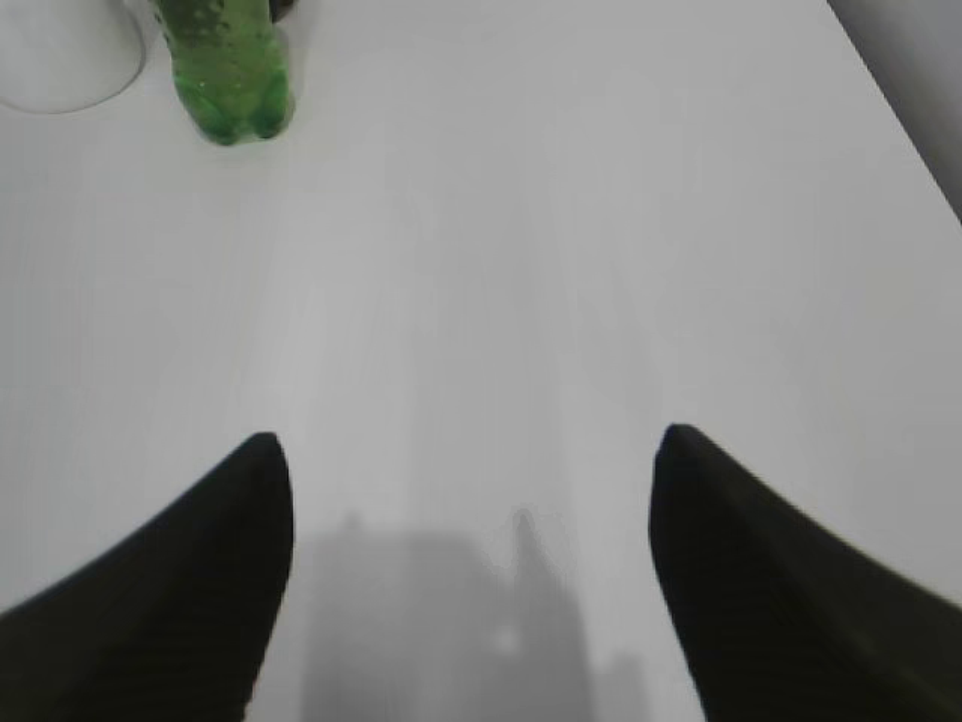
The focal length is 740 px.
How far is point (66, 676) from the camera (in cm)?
6.0
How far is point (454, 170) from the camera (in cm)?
40.3
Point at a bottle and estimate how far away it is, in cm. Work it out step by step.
Position in the image: (221, 41)
Edges: (174, 79), (282, 49)
Apparent size = sqrt((282 - 174)^2 + (79 - 49)^2) = 112 px
True size: about 5.6 cm
Distance from the camera = focal length * true size / apparent size = 740 * 5.6 / 112 = 37.0 cm
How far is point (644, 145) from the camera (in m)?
0.420
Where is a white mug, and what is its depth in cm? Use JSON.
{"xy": [71, 53], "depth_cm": 39.6}
